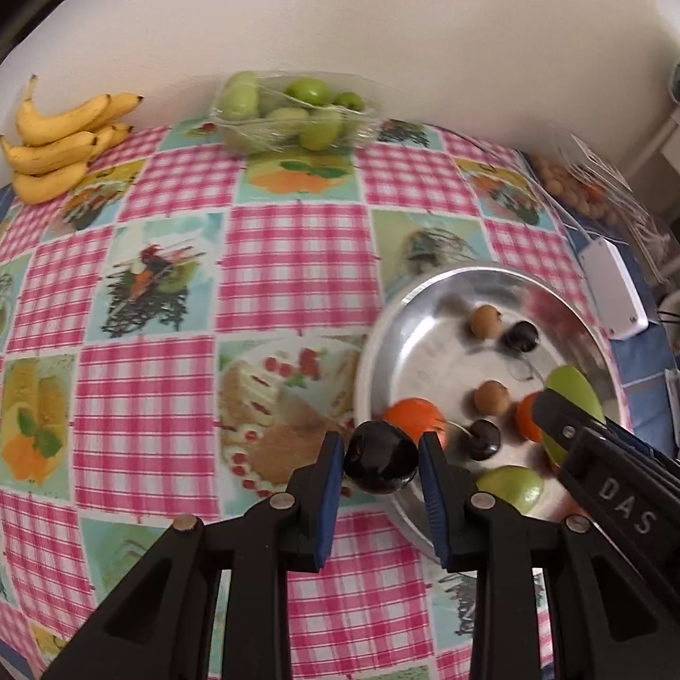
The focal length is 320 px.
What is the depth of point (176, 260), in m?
0.21
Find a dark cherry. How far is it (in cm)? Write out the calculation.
Position in the image: (380, 459)
Edges: (365, 491), (397, 427)
Apparent size = √((397 − 365)² + (491 − 427)²) = 72 px
Actual size ≈ 2.8 cm
Depth = focal length × actual size / apparent size = 320 × 2.8 / 72 = 12.4 cm
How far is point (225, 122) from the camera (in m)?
0.21
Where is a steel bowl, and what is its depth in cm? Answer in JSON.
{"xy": [421, 348], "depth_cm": 23.3}
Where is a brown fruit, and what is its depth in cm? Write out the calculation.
Position in the image: (490, 397)
Edges: (479, 411), (505, 386)
Apparent size = √((505 − 479)² + (411 − 386)²) = 36 px
Actual size ≈ 2.5 cm
Depth = focal length × actual size / apparent size = 320 × 2.5 / 36 = 22.2 cm
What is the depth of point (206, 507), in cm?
16.4
